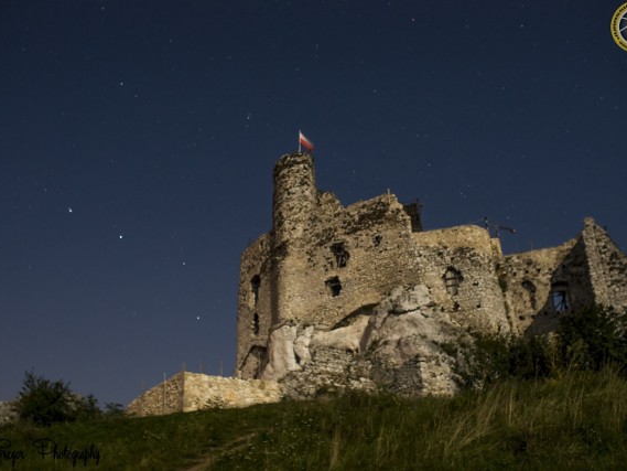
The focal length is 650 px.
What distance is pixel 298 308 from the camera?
108ft

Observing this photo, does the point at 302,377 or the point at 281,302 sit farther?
the point at 281,302

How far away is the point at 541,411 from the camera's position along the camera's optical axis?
1216 centimetres

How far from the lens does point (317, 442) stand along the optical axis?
501 inches

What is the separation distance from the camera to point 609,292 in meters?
29.5

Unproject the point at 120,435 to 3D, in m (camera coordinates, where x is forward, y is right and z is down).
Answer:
(16.46, -4.91, 5.08)

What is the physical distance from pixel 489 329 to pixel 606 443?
18787mm

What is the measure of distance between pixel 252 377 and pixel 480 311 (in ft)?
41.2

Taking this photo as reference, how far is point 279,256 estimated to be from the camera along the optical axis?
113ft

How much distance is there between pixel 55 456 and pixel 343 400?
696 centimetres

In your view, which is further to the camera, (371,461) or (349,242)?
(349,242)

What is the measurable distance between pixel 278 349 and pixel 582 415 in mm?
20772

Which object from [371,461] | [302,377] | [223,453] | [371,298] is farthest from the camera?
[371,298]

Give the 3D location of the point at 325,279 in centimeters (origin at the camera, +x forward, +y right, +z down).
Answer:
(3285, 62, 224)

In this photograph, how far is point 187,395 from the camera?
68.0 feet

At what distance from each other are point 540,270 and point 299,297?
12256 mm

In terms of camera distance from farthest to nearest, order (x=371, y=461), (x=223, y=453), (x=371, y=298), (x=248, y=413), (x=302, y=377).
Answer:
(x=371, y=298) > (x=302, y=377) > (x=248, y=413) > (x=223, y=453) > (x=371, y=461)

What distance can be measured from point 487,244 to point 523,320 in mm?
4179

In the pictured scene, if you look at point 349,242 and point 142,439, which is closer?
point 142,439

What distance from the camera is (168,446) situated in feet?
48.4

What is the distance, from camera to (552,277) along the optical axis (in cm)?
3233

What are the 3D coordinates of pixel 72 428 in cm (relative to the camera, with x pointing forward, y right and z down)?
(1752, -654, 522)

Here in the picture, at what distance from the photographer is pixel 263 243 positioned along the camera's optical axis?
3746 cm
